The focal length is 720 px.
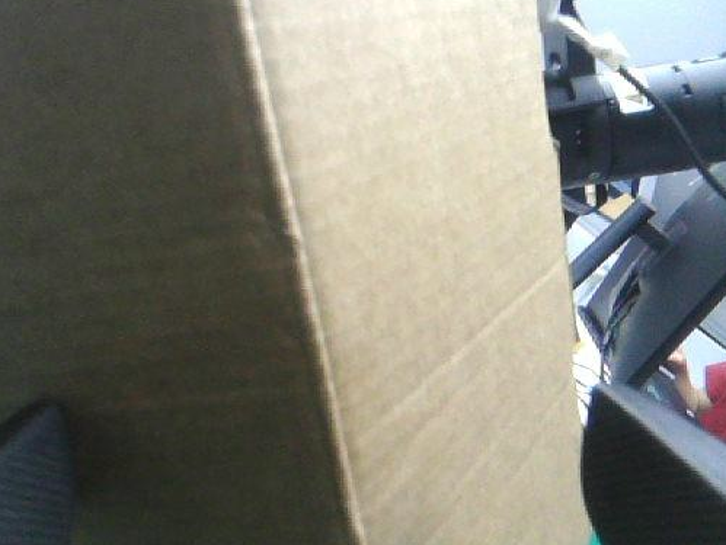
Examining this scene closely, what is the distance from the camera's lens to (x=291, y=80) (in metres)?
0.101

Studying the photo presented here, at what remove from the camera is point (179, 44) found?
0.310ft

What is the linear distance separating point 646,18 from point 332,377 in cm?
227.5

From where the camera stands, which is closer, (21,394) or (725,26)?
(21,394)

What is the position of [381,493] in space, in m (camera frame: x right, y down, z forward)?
(0.003, 0.036, 0.118)

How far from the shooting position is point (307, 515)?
110mm

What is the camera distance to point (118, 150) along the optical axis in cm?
10.0

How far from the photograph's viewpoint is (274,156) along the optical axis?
97 mm

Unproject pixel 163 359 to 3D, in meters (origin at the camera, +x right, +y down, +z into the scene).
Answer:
(-0.030, 0.013, 0.108)

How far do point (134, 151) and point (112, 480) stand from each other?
55 millimetres

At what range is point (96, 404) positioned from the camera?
0.113 m

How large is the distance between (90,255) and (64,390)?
0.024m

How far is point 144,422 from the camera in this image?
112mm

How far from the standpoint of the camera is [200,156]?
9.8 centimetres

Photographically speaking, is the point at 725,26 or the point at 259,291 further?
the point at 725,26

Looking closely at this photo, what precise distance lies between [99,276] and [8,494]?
3.2 centimetres

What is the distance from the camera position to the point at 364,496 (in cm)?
11.3

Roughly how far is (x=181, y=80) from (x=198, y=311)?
3.3cm

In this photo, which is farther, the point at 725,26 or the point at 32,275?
the point at 725,26

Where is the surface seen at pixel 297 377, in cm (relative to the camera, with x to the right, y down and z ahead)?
(-0.9, 1.5, 10.4)

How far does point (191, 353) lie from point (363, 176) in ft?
0.129
